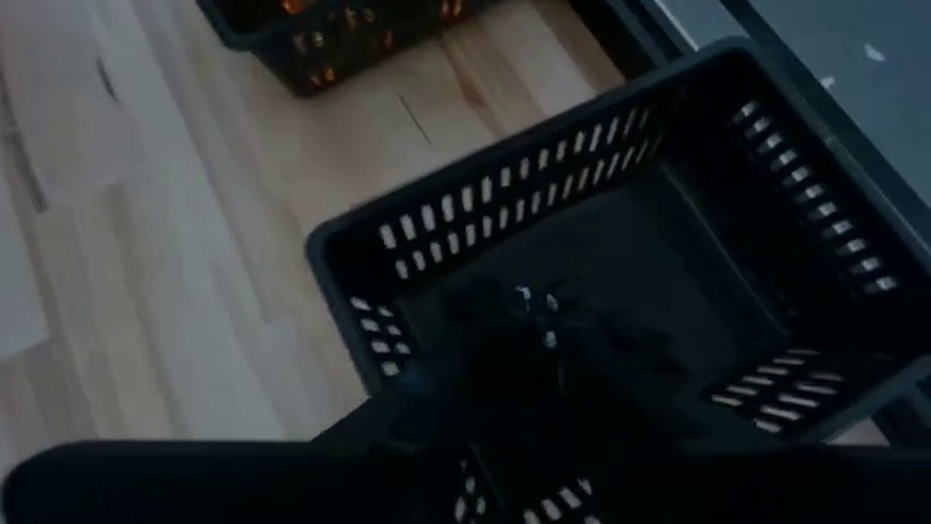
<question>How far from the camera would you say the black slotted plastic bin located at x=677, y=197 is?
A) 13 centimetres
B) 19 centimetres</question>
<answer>B</answer>
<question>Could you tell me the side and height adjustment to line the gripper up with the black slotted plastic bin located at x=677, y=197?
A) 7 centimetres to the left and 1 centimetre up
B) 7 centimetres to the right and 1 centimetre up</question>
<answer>B</answer>
